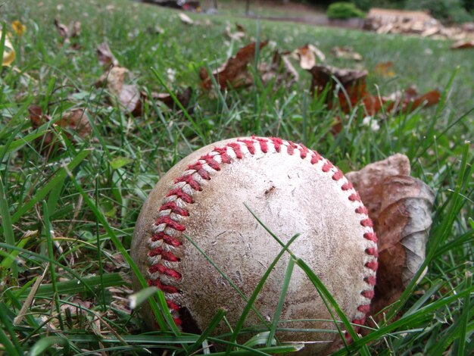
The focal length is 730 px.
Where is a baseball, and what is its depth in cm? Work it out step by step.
Location: (249, 246)
Opposite edges: (140, 214), (376, 264)
Apparent size = √((376 − 140)² + (264 − 214)²) = 241 px
Physical size ≈ 7.2 cm
Distance = focal length × physical size / apparent size = 730 × 7.2 / 241 = 21.8 cm
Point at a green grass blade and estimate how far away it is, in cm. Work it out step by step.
Location: (257, 290)
Opposite edges: (227, 351), (297, 234)
Apparent size = √((297 − 227)² + (351 − 234)²) = 136 px
Physical size ≈ 3.7 cm
Distance = focal length × physical size / apparent size = 730 × 3.7 / 136 = 19.9 cm
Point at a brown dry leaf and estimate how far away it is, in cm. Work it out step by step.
Location: (394, 223)
Opposite edges: (381, 317), (393, 155)
Apparent size = √((393 − 381)² + (317 − 155)²) = 162 px
Physical size ≈ 5.7 cm
Distance = focal length × physical size / apparent size = 730 × 5.7 / 162 = 25.7 cm
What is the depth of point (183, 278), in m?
0.211
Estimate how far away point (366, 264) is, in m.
0.231
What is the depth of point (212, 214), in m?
0.216
